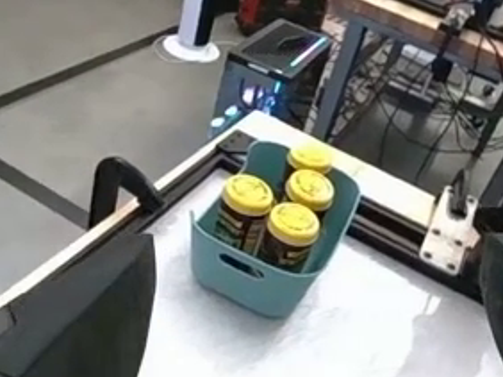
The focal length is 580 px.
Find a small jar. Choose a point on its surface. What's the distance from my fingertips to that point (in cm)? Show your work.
Where the fingertips would meet: at (324, 264), depth ~ 11.0 cm
Small jar: at (245, 199), depth ~ 55.4 cm
Ahead = object depth - fingertip depth = 55.4 - 11.0 = 44.4 cm
Right of the fingertips ~ -3.5 cm
Down from the fingertips ~ 1.6 cm
Distance = sqrt(ahead**2 + right**2 + down**2) = sqrt(44.4**2 + (-3.5)**2 + 1.6**2) = 44.6 cm
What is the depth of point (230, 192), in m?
0.557
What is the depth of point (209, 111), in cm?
257.6
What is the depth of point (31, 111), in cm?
225.9
